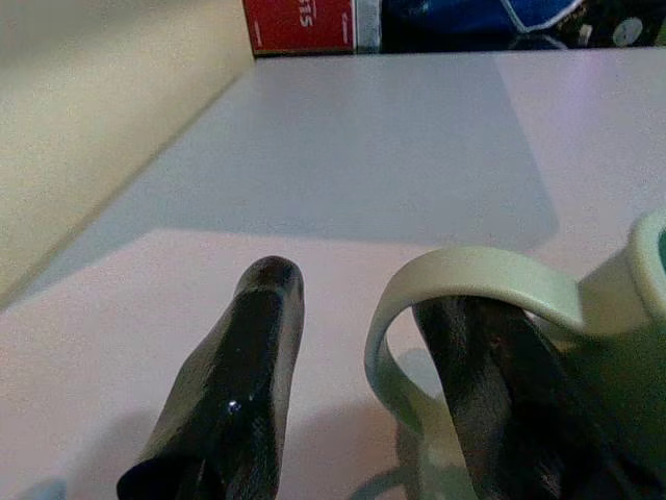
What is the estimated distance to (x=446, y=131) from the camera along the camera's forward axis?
1.158 ft

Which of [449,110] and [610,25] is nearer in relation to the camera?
[449,110]

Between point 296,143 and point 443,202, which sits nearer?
point 443,202

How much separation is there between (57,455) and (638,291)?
196mm

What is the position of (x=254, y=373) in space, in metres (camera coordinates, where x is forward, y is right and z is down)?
(0.063, -0.012, 0.019)

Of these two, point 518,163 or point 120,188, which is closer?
point 518,163

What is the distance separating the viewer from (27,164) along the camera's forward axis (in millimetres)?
285

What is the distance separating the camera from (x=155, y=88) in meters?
0.413

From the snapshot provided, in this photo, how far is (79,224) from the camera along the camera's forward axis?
329 millimetres

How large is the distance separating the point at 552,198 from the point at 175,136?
0.367 m

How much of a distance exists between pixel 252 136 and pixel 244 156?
3.8 centimetres

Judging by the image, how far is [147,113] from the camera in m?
0.402

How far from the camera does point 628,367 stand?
68mm

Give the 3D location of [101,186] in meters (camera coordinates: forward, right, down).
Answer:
(0.350, -0.192, -0.050)

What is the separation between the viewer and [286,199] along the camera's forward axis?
29.2 cm

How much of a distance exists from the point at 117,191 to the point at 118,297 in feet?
0.567

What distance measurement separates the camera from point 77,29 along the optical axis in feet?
1.053

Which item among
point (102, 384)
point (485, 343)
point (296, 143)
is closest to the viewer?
point (485, 343)

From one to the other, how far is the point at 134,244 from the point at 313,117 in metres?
0.213

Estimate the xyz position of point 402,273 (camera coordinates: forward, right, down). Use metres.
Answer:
(0.088, 0.015, 0.006)

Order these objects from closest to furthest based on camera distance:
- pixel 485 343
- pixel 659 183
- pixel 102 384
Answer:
pixel 485 343 → pixel 102 384 → pixel 659 183

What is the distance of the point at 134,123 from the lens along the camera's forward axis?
38.7 centimetres

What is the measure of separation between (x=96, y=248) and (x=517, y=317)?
10.51 inches
